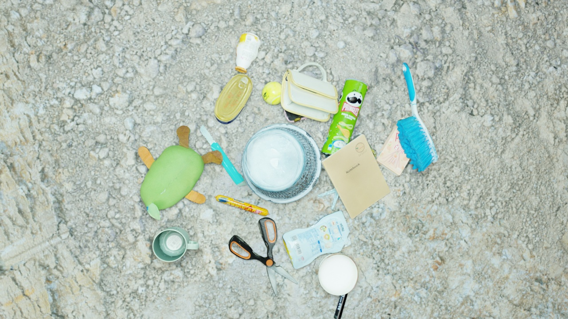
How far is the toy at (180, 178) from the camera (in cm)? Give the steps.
Opposite edges: (186, 126), (157, 219)
Real size ~ 26.3 cm
Size in the image = sqrt((186 - 157)**2 + (219 - 126)**2) = 97 px
Focal length ~ 410 px
Depth = focal length * real size / size in the image = 410 * 26.3 / 97 = 111.2 cm
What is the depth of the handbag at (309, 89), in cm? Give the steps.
Opposite edges: (315, 62), (315, 120)
Real size ~ 16.5 cm
Size in the image = 120 - 62 = 58 px
Depth = focal length * real size / size in the image = 410 * 16.5 / 58 = 116.6 cm
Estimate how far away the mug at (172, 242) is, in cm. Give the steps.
Opposite edges: (153, 253), (188, 234)
Real size ~ 10.4 cm
Size in the image = sqrt((188 - 153)**2 + (253 - 234)**2) = 40 px
Depth = focal length * real size / size in the image = 410 * 10.4 / 40 = 106.6 cm
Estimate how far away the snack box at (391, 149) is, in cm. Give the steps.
Opposite edges: (397, 126), (377, 161)
Real size ~ 12.1 cm
Size in the image = sqrt((397 - 377)**2 + (161 - 126)**2) = 40 px
Depth = focal length * real size / size in the image = 410 * 12.1 / 40 = 124.0 cm
